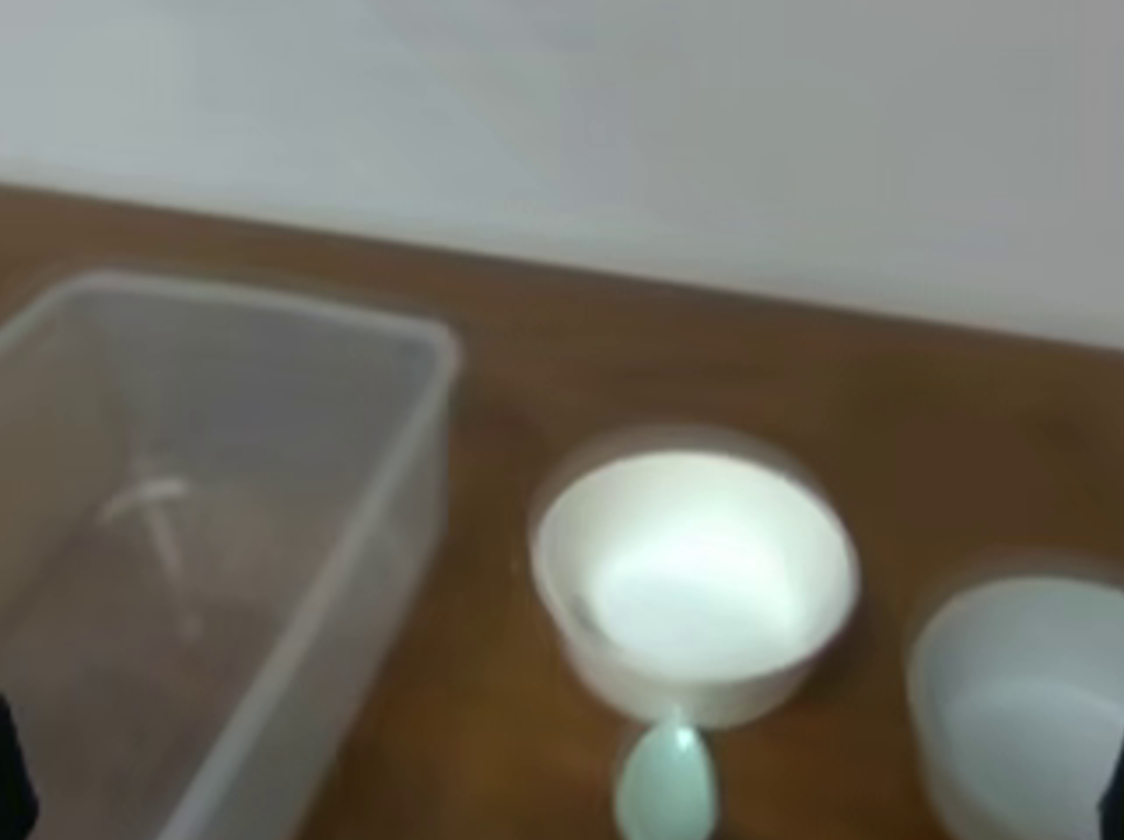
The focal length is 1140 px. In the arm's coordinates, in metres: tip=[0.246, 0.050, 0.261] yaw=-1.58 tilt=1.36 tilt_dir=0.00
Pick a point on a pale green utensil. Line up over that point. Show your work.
Pale green utensil: at (667, 789)
Where the gripper would land: below the image
Gap right in the image ≈ 0.026 m
Gap up in the image ≈ 0.173 m
Image right, in the arm's axes = (cos(yaw), sin(yaw)) = (cos(-1.58), sin(-1.58)) = (-0.009, -1.000)
Image up, in the arm's axes = (-sin(yaw), cos(yaw)) = (1.000, -0.009)
Move = gap right × image right + gap up × image up = 0.026 × (-0.009, -1.000) + 0.173 × (1.000, -0.009) = (0.173, -0.028) m
New position = tip + move = (0.246, 0.050) + (0.173, -0.028) = (0.419, 0.022) m
Length of the move = √(0.173² + (-0.028)²) = 0.175 m
Lined up already (within 0.02 m)? 0.175 ≥ 0.02, so no
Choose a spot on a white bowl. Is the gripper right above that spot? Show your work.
White bowl: at (1045, 656)
Where the gripper would land: below the image
Gap right in the image ≈ 0.170 m
Gap up in the image ≈ 0.223 m
Image right, in the arm's axes = (cos(yaw), sin(yaw)) = (cos(-1.58), sin(-1.58)) = (-0.009, -1.000)
Image up, in the arm's axes = (-sin(yaw), cos(yaw)) = (1.000, -0.009)
Move = gap right × image right + gap up × image up = 0.170 × (-0.009, -1.000) + 0.223 × (1.000, -0.009) = (0.221, -0.172) m
New position = tip + move = (0.246, 0.050) + (0.221, -0.172) = (0.467, -0.122) m
Length of the move = √(0.221² + (-0.172)²) = 0.280 m
Lined up (within 0.02 m)? 0.280 ≥ 0.02, so no
